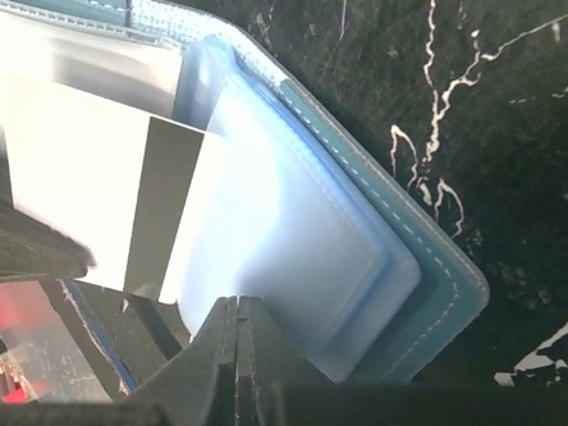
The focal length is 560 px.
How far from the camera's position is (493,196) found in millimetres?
93

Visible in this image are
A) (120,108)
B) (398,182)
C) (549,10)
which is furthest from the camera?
(120,108)

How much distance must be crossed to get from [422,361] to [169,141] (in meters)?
0.077

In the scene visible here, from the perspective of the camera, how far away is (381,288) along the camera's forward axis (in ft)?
0.369

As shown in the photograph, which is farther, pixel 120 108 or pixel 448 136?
pixel 120 108

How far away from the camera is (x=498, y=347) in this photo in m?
0.103

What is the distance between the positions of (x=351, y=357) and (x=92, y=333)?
9.05 inches

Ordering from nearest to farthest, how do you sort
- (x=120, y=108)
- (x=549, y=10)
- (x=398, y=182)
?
(x=549, y=10) → (x=398, y=182) → (x=120, y=108)

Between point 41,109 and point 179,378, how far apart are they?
77 mm

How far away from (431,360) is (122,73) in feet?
0.313

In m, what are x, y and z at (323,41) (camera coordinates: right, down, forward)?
(0.007, -0.032, 0.107)

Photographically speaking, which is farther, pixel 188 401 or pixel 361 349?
pixel 361 349

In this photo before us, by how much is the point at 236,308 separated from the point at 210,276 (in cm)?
2.8

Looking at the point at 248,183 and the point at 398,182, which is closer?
the point at 398,182

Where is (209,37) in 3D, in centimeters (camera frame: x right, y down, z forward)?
(-1.7, -3.9, 12.5)

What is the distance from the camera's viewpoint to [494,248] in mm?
96

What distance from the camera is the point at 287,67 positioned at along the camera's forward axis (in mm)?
117

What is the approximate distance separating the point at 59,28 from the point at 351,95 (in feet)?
0.231

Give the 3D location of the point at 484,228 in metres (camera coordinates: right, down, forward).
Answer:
(0.034, 0.003, 0.096)

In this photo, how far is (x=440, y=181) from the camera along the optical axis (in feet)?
0.325

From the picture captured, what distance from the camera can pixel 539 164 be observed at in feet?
0.280

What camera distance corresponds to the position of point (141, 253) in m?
0.169

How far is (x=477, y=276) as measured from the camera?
98 mm
